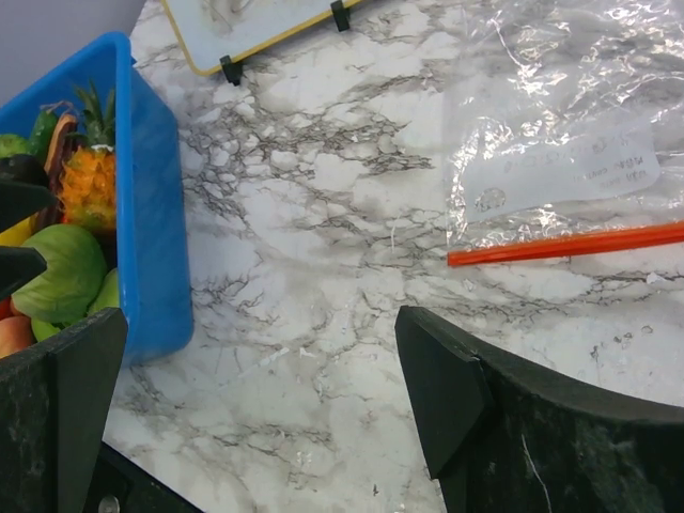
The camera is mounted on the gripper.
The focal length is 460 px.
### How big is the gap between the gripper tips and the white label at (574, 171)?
33.7 cm

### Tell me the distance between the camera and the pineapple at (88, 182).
47.8 cm

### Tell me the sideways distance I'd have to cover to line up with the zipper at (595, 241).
Right by 24.2 cm

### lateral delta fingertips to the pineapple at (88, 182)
Left by 19.1 cm

